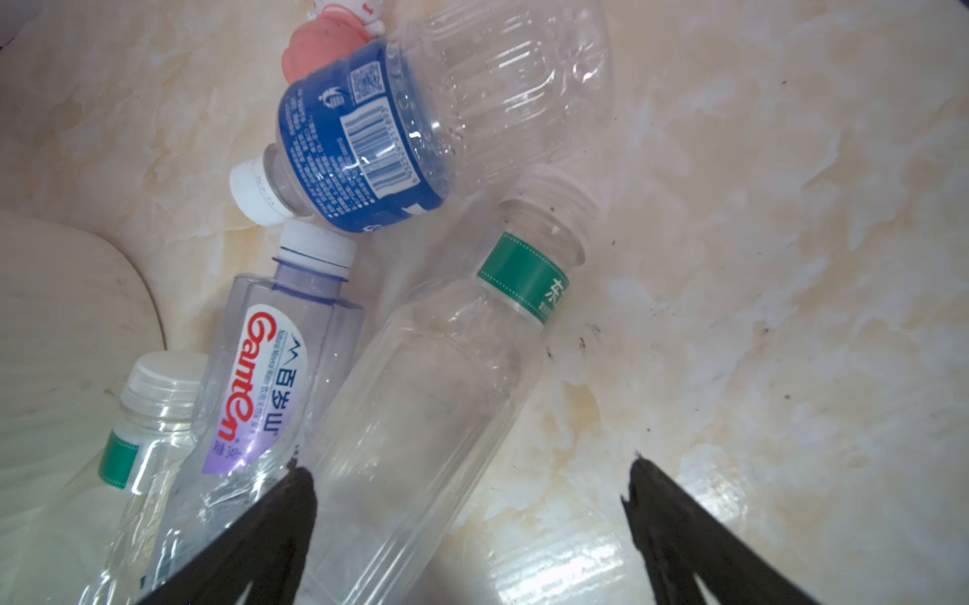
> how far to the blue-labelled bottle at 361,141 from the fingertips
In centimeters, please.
11.5 cm
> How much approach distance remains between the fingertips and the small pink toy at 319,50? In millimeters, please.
138 mm
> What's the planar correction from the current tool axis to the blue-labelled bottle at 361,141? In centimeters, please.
Left 4.3 cm and up 7.8 cm
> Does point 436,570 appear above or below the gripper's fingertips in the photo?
Below
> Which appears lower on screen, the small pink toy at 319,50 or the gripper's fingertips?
The gripper's fingertips
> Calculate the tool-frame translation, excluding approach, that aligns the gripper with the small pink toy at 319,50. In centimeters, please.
Left 7.8 cm and up 11.2 cm
